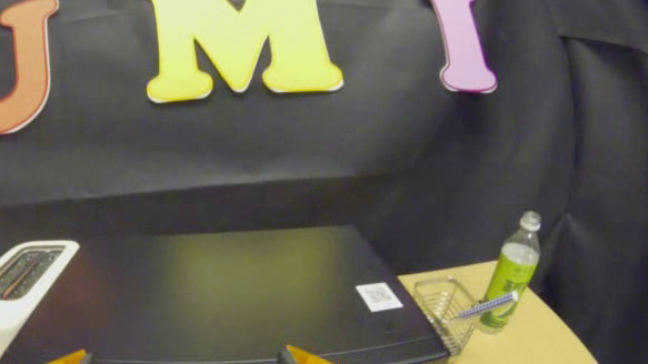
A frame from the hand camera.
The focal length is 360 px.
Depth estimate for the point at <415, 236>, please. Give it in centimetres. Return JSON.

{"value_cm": 74.4}

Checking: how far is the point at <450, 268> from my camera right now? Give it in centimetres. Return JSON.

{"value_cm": 80.4}

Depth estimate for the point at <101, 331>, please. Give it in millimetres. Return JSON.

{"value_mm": 200}

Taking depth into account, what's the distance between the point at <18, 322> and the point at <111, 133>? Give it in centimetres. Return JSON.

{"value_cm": 40.2}

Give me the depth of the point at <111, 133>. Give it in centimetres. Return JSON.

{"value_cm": 51.3}

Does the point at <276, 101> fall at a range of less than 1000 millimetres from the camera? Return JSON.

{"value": true}

